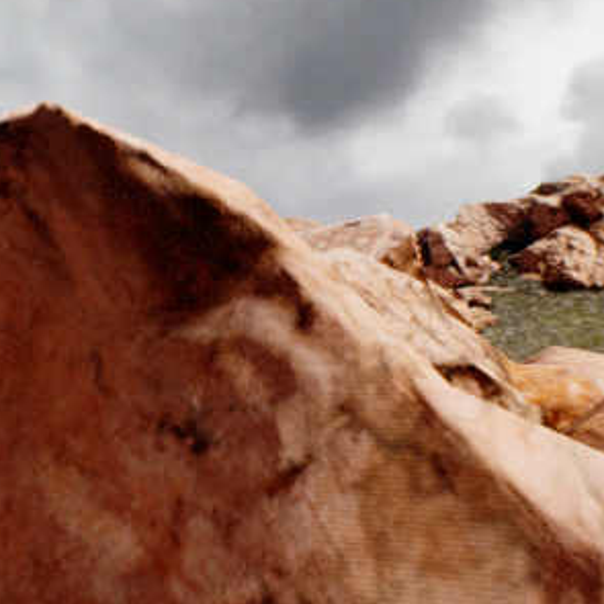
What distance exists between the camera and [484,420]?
4.84 meters

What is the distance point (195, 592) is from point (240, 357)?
166cm

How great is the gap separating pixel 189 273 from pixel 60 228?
1.51m

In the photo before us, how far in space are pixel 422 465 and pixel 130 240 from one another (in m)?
3.00

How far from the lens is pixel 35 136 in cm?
614

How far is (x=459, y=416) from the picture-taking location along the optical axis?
469 cm

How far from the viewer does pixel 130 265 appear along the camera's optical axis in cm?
550

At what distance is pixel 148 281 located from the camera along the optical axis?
5.40m

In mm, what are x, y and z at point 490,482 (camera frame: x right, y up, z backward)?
(1160, -1150, -4351)

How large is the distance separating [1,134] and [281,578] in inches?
214

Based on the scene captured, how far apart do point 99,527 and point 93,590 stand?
1.44ft

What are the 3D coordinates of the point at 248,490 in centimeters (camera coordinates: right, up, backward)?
(-39, -131, -452)

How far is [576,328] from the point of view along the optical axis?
75937mm

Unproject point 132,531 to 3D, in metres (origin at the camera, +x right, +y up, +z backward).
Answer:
(-1.26, -1.68, -4.63)

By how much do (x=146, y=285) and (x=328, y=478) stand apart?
2.20 meters

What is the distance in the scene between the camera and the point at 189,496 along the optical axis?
4600mm

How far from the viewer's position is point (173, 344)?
509 cm

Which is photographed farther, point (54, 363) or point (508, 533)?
point (54, 363)

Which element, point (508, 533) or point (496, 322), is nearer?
point (508, 533)

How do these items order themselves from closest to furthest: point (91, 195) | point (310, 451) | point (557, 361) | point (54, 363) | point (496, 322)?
point (310, 451)
point (54, 363)
point (91, 195)
point (557, 361)
point (496, 322)

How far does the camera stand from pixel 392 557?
4274 millimetres

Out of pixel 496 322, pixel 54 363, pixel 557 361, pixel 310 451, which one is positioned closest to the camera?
pixel 310 451

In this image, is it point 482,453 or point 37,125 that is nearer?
point 482,453
